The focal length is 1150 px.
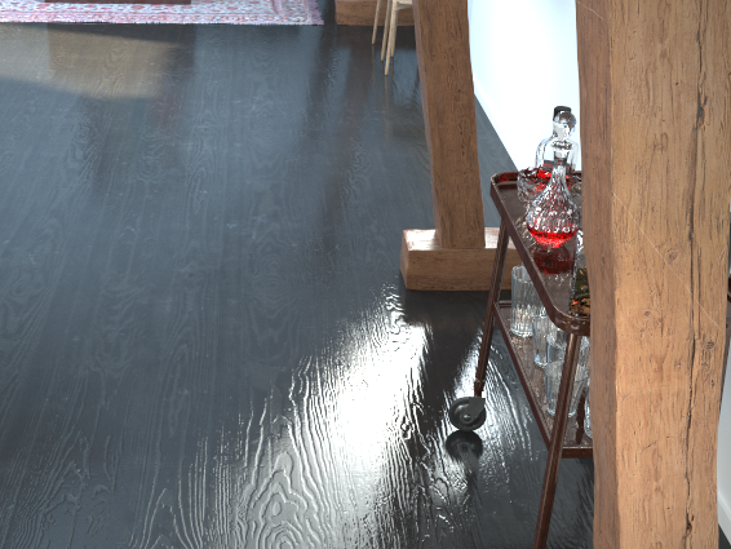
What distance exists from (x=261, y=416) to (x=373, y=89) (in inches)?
121

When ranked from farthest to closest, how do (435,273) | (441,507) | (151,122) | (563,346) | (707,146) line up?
1. (151,122)
2. (435,273)
3. (441,507)
4. (563,346)
5. (707,146)

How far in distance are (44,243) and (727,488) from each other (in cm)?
248

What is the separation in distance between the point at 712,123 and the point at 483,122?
4091 millimetres

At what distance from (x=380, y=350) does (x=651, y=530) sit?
1.83 meters

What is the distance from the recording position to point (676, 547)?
1692mm

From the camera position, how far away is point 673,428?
5.24ft

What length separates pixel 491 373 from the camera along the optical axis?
3.36 m

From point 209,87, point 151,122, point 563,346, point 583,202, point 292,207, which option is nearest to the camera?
point 583,202

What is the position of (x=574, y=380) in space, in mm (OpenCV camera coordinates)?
(403, 205, 2218)

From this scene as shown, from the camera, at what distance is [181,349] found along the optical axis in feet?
11.2

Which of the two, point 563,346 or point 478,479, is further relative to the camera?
point 478,479

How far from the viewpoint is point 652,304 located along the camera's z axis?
1504mm

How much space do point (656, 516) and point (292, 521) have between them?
122cm

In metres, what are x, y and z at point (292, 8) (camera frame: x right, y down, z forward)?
(-0.47, -1.69, 7.37)

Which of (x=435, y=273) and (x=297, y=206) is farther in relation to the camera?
(x=297, y=206)

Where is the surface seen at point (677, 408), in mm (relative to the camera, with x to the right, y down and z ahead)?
(429, 185, 1581)

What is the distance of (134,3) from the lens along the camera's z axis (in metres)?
7.33

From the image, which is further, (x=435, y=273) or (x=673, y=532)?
(x=435, y=273)

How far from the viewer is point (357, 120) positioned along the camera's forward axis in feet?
17.7

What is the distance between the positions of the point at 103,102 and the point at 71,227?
4.91 feet

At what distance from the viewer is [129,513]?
8.86 feet

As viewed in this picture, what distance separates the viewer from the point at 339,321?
3.62 metres
